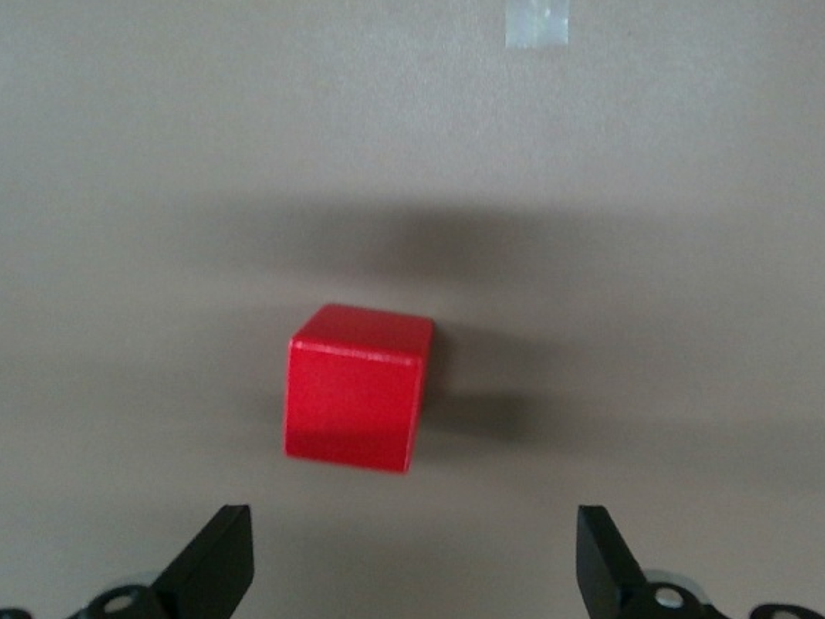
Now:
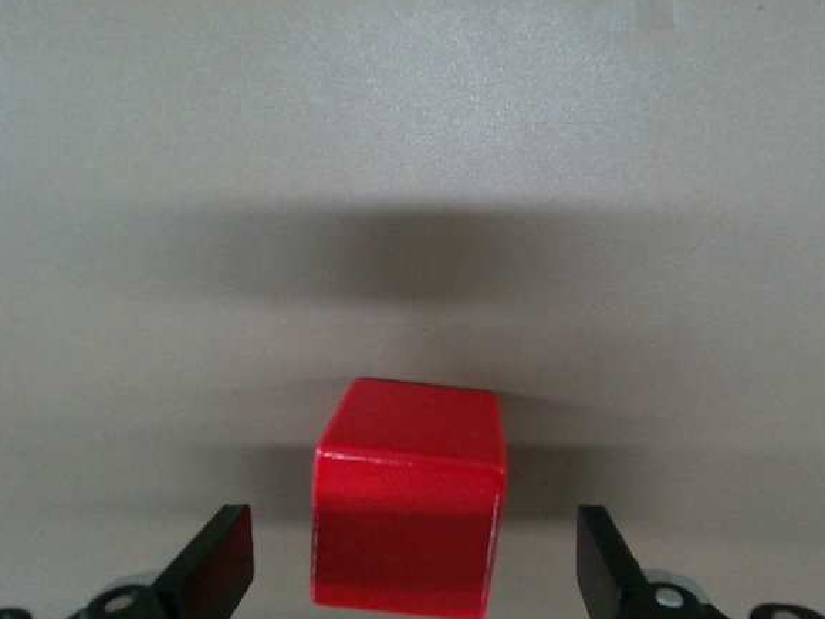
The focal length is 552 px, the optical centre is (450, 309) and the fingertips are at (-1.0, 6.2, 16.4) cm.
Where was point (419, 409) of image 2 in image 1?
[371, 324]
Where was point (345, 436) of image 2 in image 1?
[314, 335]
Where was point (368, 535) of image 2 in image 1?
[326, 405]
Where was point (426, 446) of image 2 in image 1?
[371, 343]
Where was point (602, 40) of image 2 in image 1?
[513, 53]
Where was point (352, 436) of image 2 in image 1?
[319, 336]
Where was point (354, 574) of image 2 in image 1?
[315, 433]
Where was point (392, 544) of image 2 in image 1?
[343, 412]
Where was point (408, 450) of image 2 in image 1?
[357, 345]
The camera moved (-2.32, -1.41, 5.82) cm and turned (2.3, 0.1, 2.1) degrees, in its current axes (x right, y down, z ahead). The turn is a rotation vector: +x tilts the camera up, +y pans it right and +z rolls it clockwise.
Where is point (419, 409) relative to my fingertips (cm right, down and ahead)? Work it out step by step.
Match in image 1: (371, 324)
Lens distortion: small
Corrected for the turn = (371, 324) rotated by (-2.3, -0.1, -2.1) degrees = (371, 349)
Disparity in y = 349 - 409 = -60 px
Pixels from centre = 349 - 309 = 40 px
Depth = (focal length * move down - pixels from centre * move ahead) / disparity = (552 * (-1.41) - 40 * 5.82) / (-60) = (-778.32 - 232.8) / (-60) = -1011.12 / (-60) = 16.9 cm
Right of the camera = (x - centre x) * depth / focal length = (419 - 450) * 16.9 / 552 = -0.9 cm
Down from the camera = (y - centre y) * depth / focal length = (409 - 309) * 16.9 / 552 = 3.1 cm
Offset = (right, down, depth) - fingertips = (-0.9, 3.1, 16.9) - (-1.0, 6.2, 16.4) = (0.1, -3.1, 0.5) cm
Would closing now pinch that exact spot? no
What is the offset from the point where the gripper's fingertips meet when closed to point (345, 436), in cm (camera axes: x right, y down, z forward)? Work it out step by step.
Match in image 1: (314, 335)
Lens distortion: small
Corrected for the turn = (314, 335) rotated by (-2.3, -0.1, -2.1) degrees = (314, 362)
Disparity in y = 362 - 436 = -74 px
Pixels from centre = 362 - 309 = 53 px
Depth = (focal length * move down - pixels from centre * move ahead) / disparity = (552 * (-1.41) - 53 * 5.82) / (-74) = (-778.32 - 308.46) / (-74) = -1086.78 / (-74) = 14.7 cm
Right of the camera = (x - centre x) * depth / focal length = (345 - 450) * 14.7 / 552 = -2.8 cm
Down from the camera = (y - centre y) * depth / focal length = (436 - 309) * 14.7 / 552 = 3.4 cm
Offset = (right, down, depth) - fingertips = (-2.8, 3.4, 14.7) - (-1.0, 6.2, 16.4) = (-1.8, -2.8, -1.7) cm
Would closing now pinch that exact spot? no
